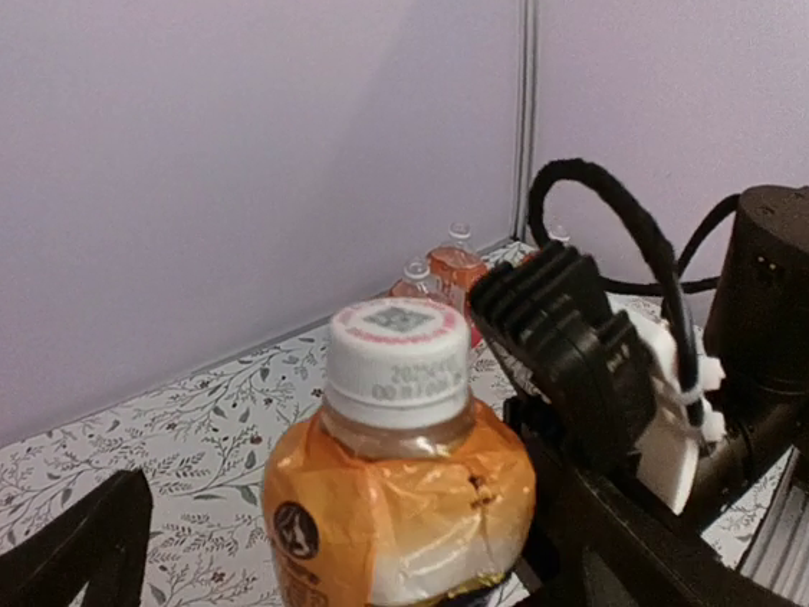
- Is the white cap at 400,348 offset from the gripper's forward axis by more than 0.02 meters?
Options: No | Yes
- Yes
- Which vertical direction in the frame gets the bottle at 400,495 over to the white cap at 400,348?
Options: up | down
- up
